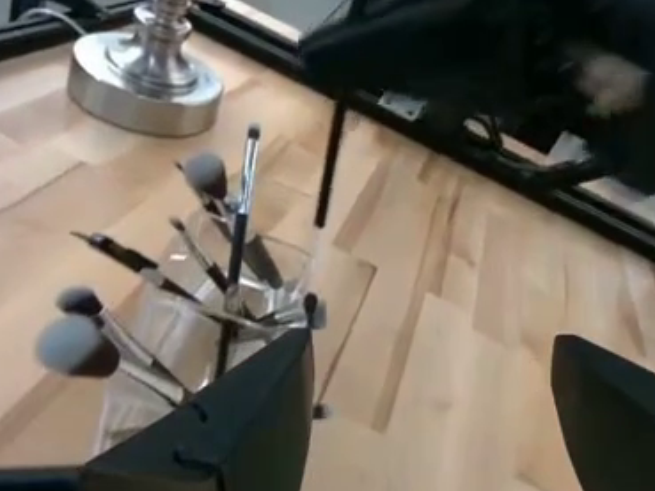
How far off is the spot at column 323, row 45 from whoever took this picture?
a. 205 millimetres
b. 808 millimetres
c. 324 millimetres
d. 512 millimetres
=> a. 205 millimetres
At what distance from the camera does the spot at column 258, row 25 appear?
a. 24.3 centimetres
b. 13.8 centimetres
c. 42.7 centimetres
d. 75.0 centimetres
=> d. 75.0 centimetres
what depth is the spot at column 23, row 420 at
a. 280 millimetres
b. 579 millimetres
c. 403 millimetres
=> a. 280 millimetres
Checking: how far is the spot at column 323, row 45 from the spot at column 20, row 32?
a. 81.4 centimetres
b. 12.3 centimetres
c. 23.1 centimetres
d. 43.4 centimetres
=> d. 43.4 centimetres
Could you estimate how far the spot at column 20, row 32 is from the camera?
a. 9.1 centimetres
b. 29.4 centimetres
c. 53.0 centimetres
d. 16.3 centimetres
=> c. 53.0 centimetres
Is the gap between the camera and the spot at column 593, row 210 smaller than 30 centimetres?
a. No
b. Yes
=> a. No
